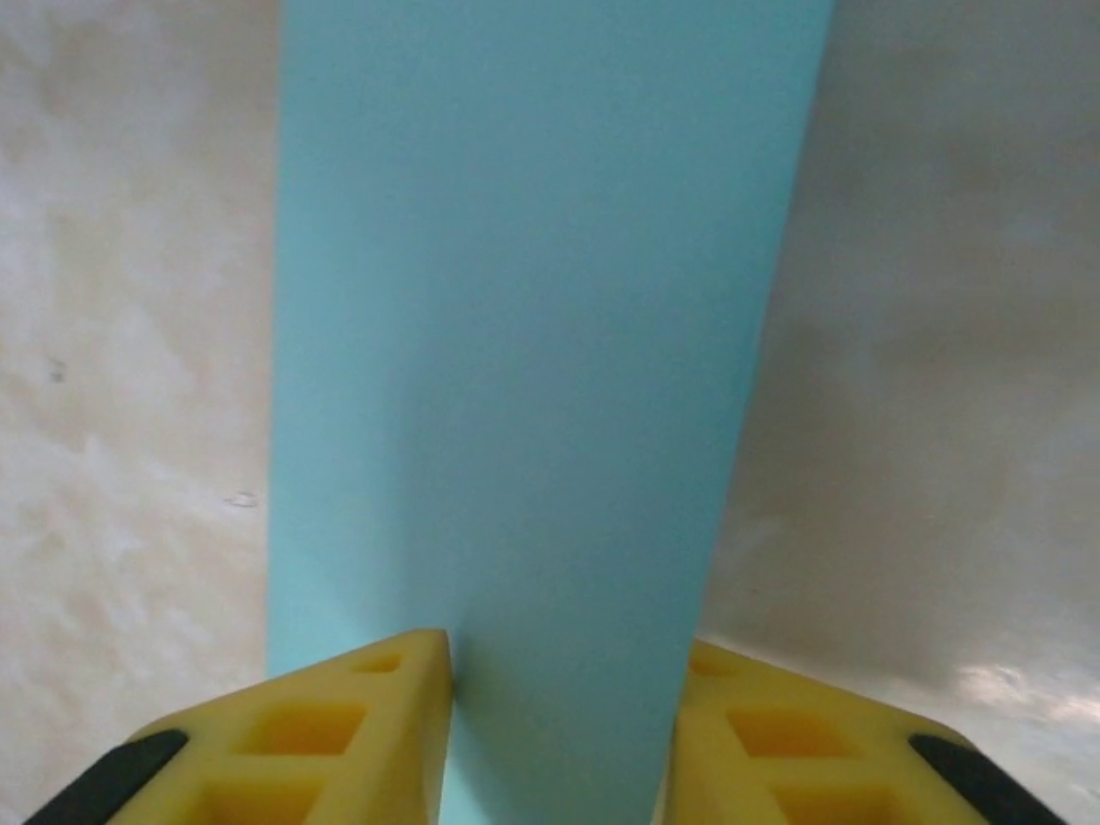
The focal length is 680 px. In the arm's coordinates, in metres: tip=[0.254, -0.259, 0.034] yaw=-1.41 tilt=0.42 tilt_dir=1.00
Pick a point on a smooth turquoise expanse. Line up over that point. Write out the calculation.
Smooth turquoise expanse: pixel (533, 193)
Where the gripper would land: (544, 665)
Error right in the picture: about -0.005 m
Error up in the picture: about 0.065 m
Picture right, in the arm's axes = (cos(yaw), sin(yaw)) = (cos(-1.41), sin(-1.41)) = (0.160, -0.987)
Picture up, in the arm's axes = (-sin(yaw), cos(yaw)) = (0.987, 0.160)
Move = error right * picture right + error up * picture up = -0.005 * (0.160, -0.987) + 0.065 * (0.987, 0.160) = (0.063, 0.015) m
Goal = tip + move = (0.254, -0.259) + (0.063, 0.015) = (0.317, -0.244) m
Length of the move = sqrt(0.063^2 + 0.015^2) = 0.065 m
Lined up before the move (within 0.02 m)? 0.065 >= 0.02, so no
